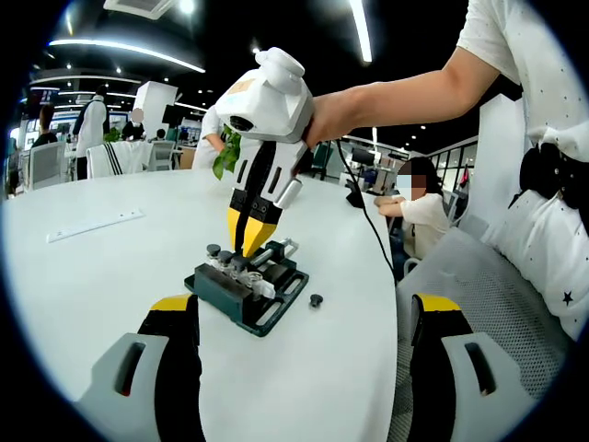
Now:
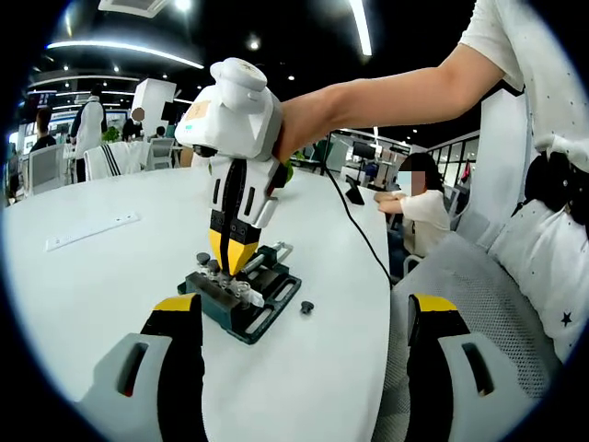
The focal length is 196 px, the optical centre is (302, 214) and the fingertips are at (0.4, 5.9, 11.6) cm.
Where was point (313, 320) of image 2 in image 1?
[322, 313]
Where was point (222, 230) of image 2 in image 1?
[242, 208]
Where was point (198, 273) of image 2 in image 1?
[207, 265]
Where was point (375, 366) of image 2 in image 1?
[380, 362]
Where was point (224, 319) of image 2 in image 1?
[234, 311]
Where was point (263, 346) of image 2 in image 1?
[273, 339]
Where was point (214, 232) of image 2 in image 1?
[233, 211]
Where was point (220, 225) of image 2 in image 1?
[240, 203]
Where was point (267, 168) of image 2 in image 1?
[296, 150]
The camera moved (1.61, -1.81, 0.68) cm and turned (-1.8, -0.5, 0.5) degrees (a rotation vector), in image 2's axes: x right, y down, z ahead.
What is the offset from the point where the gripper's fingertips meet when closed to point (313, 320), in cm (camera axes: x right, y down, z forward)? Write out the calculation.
Match in image 1: (322, 313)
Lens distortion: too large to triangulate
Depth ≈ 24.2 cm
Right of the camera ≈ 1.6 cm
Down from the camera ≈ 14.7 cm
Offset = (right, down, depth) - fingertips = (1.6, 14.7, 24.2) - (0.4, 5.9, 11.6) = (1.2, 8.8, 12.6) cm
Would the fingertips close on that exact spot? no
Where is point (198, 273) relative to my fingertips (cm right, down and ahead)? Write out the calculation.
Match in image 1: (207, 265)
Lens distortion: too large to triangulate
Depth ≈ 21.4 cm
Right of the camera ≈ -13.1 cm
Down from the camera ≈ 7.5 cm
Offset = (right, down, depth) - fingertips = (-13.1, 7.5, 21.4) - (0.4, 5.9, 11.6) = (-13.5, 1.6, 9.8) cm
Would the fingertips close on that exact spot? no
